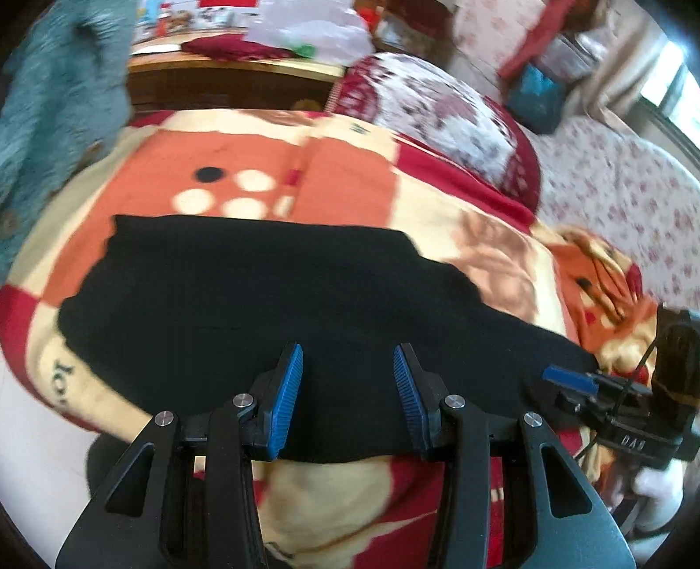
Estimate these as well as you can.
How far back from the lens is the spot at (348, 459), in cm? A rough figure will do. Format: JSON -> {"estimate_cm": 13}
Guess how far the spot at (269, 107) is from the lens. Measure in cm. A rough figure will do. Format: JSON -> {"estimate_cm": 60}
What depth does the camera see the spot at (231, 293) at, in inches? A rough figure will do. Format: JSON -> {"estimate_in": 6}
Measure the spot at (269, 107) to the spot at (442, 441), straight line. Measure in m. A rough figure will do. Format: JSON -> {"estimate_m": 0.80}
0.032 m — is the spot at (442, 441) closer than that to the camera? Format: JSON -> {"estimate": false}
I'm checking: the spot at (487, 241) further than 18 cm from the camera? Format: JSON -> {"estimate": true}
